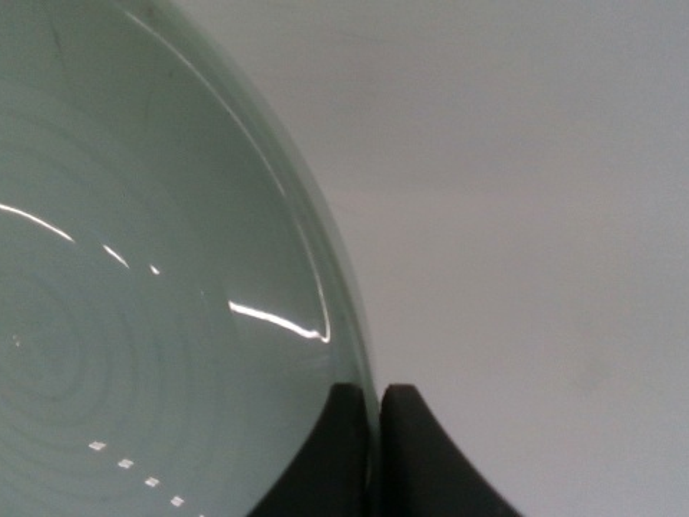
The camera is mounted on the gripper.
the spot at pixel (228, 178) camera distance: 132 millimetres.
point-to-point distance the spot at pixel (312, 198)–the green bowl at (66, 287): 165 millimetres.
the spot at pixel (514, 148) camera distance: 277 millimetres.
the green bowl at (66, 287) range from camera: 142 millimetres.
